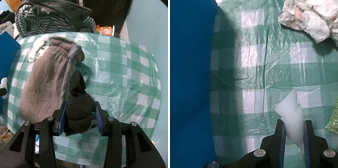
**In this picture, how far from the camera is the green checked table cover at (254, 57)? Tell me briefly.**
Estimated at 8.0 inches.

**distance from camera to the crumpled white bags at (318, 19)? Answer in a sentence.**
Its depth is about 6.3 inches.

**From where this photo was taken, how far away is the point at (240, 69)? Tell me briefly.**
Roughly 8.0 inches from the viewpoint.

